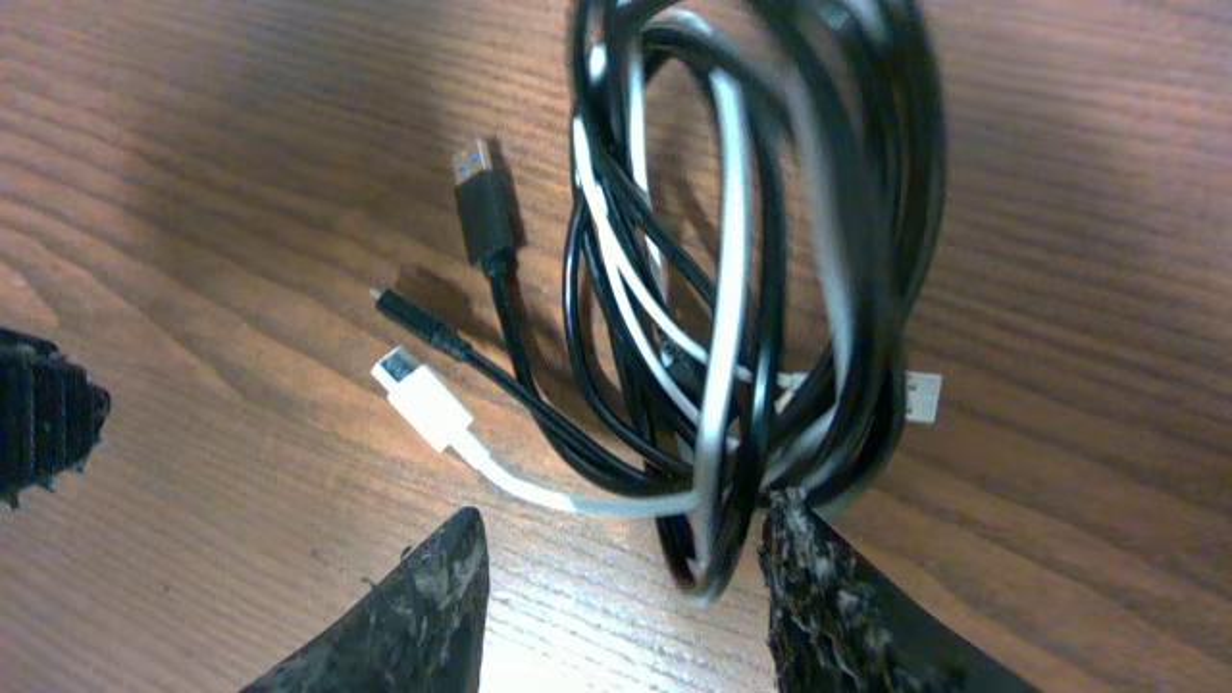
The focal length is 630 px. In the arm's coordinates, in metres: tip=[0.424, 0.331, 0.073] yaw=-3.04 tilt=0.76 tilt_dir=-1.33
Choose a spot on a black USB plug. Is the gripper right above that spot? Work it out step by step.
Black USB plug: at (482, 193)
Where the gripper would land: (650, 564)
Offset right in the image: about -0.047 m
Offset up in the image: about 0.106 m
Image right, in the arm's axes = (cos(yaw), sin(yaw)) = (cos(-3.04), sin(-3.04)) = (-0.995, -0.101)
Image up, in the arm's axes = (-sin(yaw), cos(yaw)) = (0.101, -0.995)
Move = offset right * image right + offset up * image up = -0.047 * (-0.995, -0.101) + 0.106 * (0.101, -0.995) = (0.057, -0.101) m
New position = tip + move = (0.424, 0.331) + (0.057, -0.101) = (0.481, 0.230) m
Length of the move = sqrt(0.057^2 + (-0.101)^2) = 0.116 m
Lined up (within 0.02 m)? 0.116 >= 0.02, so no
